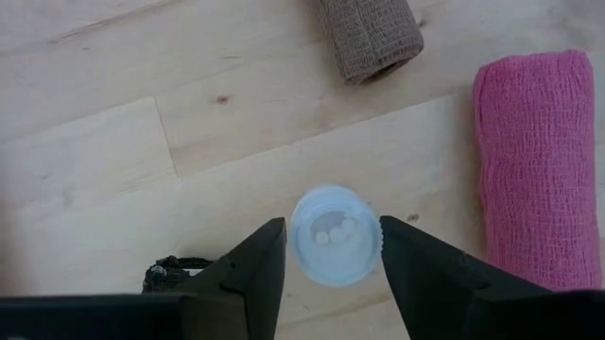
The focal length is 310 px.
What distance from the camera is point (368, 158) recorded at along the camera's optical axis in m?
0.160

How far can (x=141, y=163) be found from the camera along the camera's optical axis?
0.163 m

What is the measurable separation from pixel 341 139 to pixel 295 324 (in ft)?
0.331

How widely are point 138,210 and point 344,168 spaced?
112 mm

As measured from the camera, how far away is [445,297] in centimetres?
6.6

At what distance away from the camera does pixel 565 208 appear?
0.400ft

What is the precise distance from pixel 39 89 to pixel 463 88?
0.227 m

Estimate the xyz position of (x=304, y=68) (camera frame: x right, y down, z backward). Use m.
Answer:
(0.000, -0.055, -0.160)

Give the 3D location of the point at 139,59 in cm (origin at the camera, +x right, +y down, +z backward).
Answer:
(-8.9, -6.1, -16.3)

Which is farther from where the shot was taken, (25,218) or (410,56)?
(25,218)

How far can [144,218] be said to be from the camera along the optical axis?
0.164m

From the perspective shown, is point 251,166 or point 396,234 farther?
point 251,166

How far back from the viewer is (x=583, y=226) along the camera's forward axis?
123 mm

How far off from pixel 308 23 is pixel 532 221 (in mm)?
139

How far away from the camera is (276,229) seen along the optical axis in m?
0.094

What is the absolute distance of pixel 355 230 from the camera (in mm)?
106

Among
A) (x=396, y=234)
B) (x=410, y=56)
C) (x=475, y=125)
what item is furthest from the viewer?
(x=475, y=125)
